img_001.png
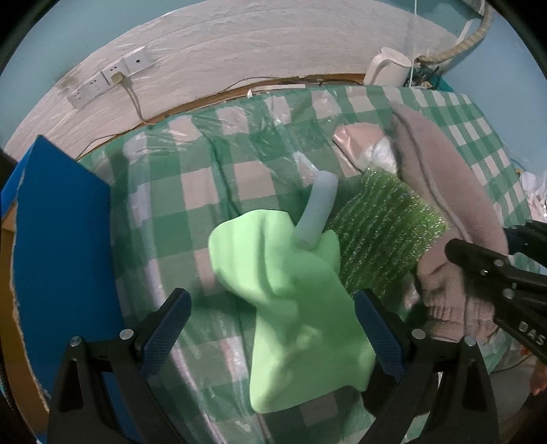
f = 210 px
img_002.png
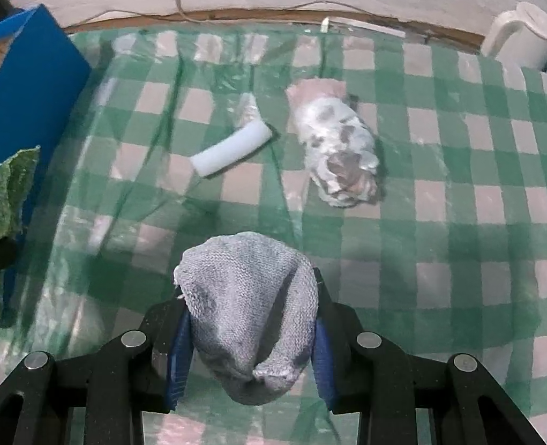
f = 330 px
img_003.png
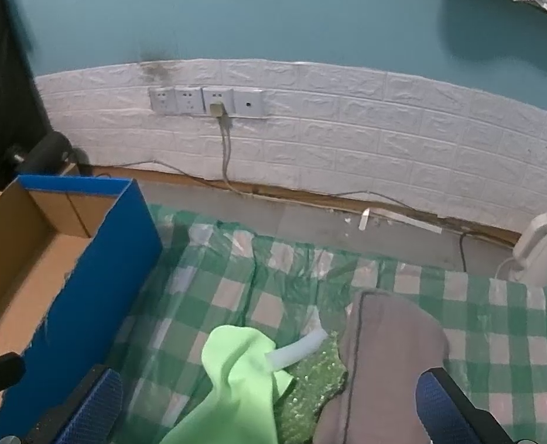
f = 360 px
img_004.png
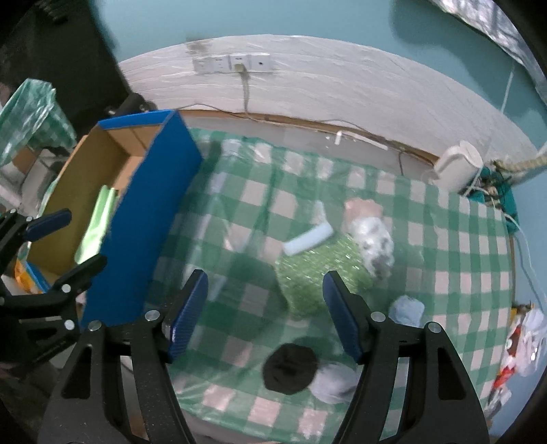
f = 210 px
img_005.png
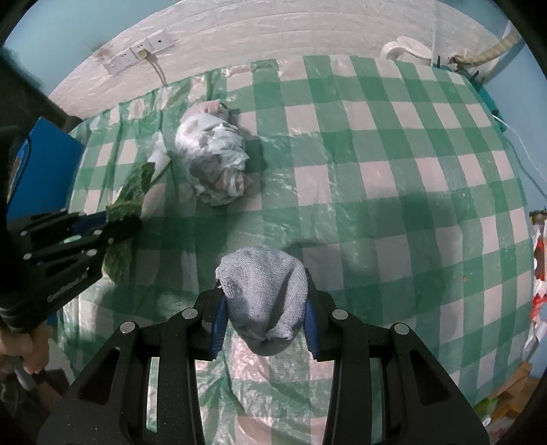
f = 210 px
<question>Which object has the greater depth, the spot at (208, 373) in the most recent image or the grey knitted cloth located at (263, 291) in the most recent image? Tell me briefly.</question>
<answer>The spot at (208, 373) in the most recent image lies farther out.</answer>
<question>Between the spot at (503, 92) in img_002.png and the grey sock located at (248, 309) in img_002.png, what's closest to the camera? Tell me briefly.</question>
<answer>Looks like the grey sock located at (248, 309) in img_002.png.</answer>
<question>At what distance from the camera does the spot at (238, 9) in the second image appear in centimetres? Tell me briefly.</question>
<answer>About 78.4cm.</answer>
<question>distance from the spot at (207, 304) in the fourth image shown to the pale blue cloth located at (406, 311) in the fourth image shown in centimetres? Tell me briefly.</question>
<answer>roughly 23.7cm</answer>
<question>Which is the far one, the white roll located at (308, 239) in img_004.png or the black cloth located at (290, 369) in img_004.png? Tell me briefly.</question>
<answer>The farther one is the white roll.</answer>
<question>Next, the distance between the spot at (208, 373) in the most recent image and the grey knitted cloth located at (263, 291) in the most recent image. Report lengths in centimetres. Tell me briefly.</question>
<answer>Somewhere around 10.8cm.</answer>
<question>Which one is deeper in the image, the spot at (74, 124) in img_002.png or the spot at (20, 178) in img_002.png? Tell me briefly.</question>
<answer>My answer is the spot at (74, 124) in img_002.png.</answer>
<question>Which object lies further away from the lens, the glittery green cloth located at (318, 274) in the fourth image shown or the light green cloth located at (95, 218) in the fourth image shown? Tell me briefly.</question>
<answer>The light green cloth, I'd say.</answer>
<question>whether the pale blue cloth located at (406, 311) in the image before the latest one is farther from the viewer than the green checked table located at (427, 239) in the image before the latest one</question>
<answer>no</answer>
